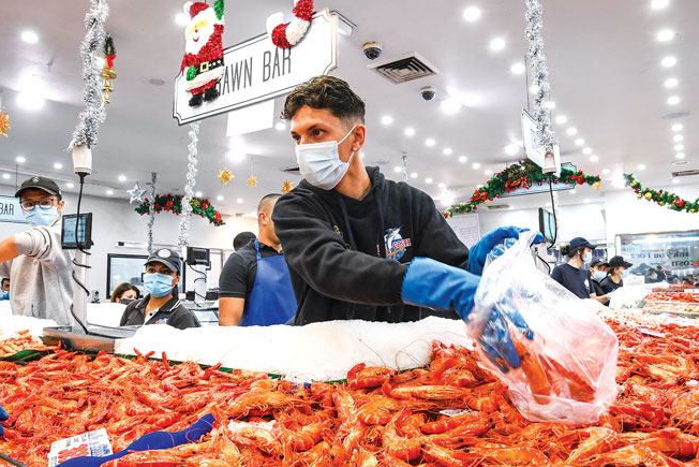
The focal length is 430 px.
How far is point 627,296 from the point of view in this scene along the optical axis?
5790mm

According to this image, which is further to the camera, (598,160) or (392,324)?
(598,160)

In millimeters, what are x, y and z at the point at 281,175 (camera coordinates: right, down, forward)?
(-1837, -1565, 11767)

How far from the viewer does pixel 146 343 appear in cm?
173

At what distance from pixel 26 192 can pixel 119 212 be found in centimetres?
1262

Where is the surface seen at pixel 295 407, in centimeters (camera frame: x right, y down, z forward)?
(-13, 40, 101)

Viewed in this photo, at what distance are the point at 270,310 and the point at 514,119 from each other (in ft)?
22.5

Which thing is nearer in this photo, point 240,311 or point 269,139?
point 240,311

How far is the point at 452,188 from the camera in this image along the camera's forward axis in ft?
47.4

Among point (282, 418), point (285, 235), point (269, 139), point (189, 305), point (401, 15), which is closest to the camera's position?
point (282, 418)

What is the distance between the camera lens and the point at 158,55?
5.50 m

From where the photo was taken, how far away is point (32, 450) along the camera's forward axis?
0.92 meters

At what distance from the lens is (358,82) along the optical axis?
650cm

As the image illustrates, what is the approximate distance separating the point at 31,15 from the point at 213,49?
10.8 feet

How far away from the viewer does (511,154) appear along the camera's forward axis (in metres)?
10.4

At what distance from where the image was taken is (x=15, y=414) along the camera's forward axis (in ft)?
3.66

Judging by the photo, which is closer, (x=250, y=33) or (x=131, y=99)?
(x=250, y=33)

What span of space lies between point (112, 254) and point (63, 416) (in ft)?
48.2

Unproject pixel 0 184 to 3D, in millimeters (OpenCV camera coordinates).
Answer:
(-9515, -1346, 11993)

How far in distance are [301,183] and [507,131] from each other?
26.4 ft

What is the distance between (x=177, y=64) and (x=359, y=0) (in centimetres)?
270

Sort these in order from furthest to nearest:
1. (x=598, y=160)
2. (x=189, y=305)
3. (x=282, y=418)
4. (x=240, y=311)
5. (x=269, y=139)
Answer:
(x=598, y=160) > (x=269, y=139) > (x=189, y=305) > (x=240, y=311) > (x=282, y=418)

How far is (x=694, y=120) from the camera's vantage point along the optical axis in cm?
812
